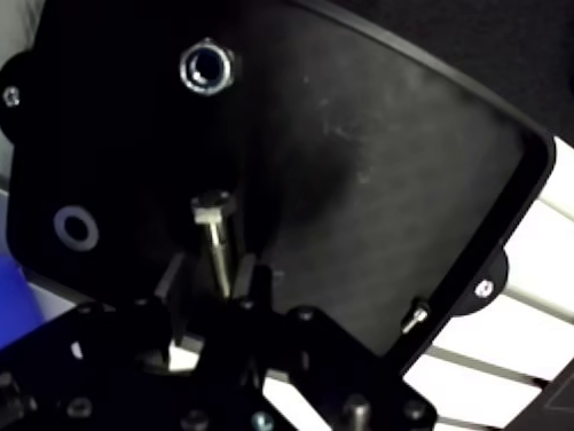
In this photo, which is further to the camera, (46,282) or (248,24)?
(46,282)

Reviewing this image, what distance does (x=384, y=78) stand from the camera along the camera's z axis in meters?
0.15

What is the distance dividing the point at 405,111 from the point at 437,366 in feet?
0.47

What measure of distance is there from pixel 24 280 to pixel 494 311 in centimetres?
24.5

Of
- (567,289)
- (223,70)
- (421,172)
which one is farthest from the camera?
(567,289)

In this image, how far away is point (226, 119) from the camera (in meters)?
0.16

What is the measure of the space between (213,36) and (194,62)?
0.01 m

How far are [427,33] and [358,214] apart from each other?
94.6 centimetres

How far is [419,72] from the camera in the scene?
0.487 feet

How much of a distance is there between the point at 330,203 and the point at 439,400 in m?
0.15

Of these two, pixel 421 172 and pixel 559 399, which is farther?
pixel 559 399

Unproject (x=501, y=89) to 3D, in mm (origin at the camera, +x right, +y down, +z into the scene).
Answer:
(553, -329, 1009)

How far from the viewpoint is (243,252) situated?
18.6 centimetres

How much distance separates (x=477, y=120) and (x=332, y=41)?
6.3 centimetres

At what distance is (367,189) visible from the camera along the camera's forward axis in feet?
0.56

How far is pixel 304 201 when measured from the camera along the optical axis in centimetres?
17.4

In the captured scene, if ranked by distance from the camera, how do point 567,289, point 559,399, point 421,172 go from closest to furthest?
point 421,172
point 567,289
point 559,399

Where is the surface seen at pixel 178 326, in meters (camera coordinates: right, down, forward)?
(-0.039, 0.040, 0.152)

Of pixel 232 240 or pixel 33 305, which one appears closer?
pixel 232 240

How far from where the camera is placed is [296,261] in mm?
187

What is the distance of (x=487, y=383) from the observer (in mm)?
226

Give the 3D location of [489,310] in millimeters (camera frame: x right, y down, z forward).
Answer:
(102, 47, 200)

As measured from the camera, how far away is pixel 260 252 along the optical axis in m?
0.18
